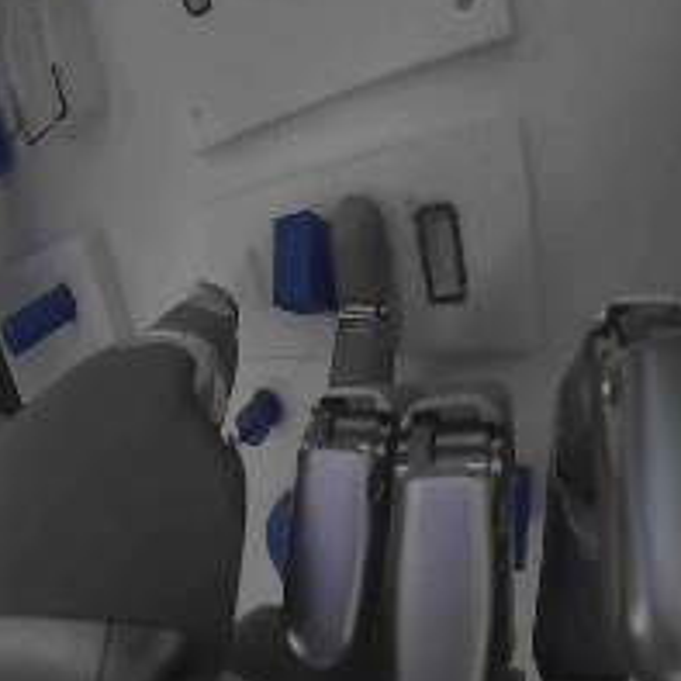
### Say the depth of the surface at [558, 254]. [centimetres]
12.1 cm

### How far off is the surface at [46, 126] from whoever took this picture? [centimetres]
15.7 cm

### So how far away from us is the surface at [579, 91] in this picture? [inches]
4.1 in

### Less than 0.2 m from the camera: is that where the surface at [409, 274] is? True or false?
true

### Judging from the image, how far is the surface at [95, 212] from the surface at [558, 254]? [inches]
7.4 in

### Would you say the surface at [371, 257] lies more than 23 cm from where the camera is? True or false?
false

